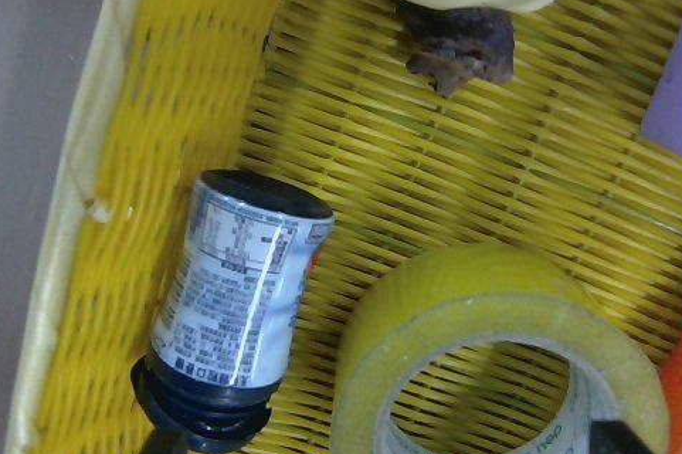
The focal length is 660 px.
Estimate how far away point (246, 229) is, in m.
0.21
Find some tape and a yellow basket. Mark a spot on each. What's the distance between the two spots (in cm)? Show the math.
Tape: at (453, 298), depth ≈ 20.9 cm
Yellow basket: at (535, 163), depth ≈ 24.6 cm
Difference in the image plane ≈ 5.8 cm
Depth difference = 24.6 − 20.9 = 3.7 cm
Total distance = √(difference in the image plane² + depth difference²) = √(5.8² + 3.7²) = 6.9 cm
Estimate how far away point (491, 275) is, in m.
0.22
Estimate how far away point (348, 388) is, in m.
0.22
